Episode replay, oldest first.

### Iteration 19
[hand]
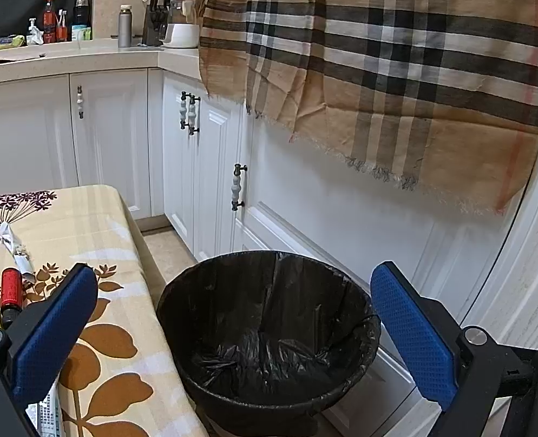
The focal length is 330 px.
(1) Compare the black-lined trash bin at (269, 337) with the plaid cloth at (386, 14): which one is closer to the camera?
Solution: plaid cloth
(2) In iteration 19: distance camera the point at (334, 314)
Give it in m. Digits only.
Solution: 0.482

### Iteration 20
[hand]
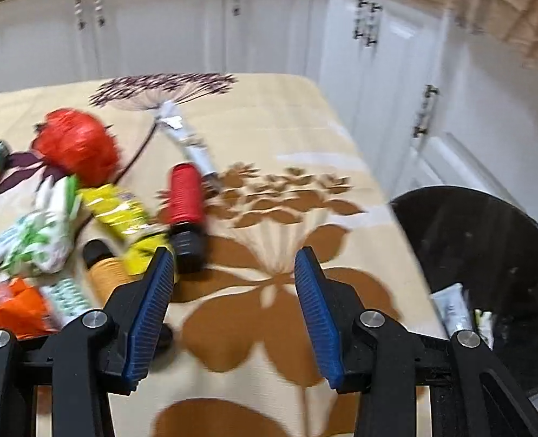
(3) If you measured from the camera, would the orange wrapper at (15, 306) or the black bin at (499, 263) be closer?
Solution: orange wrapper

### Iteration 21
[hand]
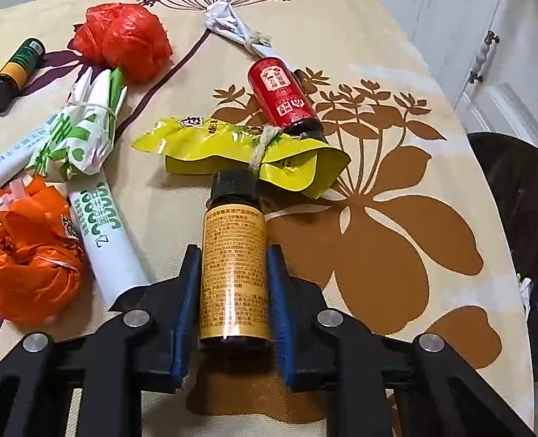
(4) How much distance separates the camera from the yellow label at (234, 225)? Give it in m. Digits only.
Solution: 0.114
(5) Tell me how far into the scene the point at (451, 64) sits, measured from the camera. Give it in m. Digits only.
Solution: 0.610
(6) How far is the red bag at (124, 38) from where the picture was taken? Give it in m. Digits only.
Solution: 0.159
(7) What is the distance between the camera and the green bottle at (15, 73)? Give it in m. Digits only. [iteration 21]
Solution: 0.170
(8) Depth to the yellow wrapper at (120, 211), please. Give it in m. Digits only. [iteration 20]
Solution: 0.182
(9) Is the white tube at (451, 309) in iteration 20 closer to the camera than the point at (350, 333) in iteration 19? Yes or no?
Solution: yes
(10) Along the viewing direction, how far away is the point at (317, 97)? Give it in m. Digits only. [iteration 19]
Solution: 0.451
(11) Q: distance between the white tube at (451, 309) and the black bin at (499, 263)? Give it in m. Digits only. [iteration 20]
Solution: 0.091
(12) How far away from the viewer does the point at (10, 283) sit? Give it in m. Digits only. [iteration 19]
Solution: 0.246
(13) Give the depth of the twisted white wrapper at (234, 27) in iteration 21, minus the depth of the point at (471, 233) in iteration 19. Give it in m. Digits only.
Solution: -0.142
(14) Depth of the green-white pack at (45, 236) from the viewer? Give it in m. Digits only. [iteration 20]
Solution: 0.153
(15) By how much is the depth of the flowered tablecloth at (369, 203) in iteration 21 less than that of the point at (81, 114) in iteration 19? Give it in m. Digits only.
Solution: 0.834
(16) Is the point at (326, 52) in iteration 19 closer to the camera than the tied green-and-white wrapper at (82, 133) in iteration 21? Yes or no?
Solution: no
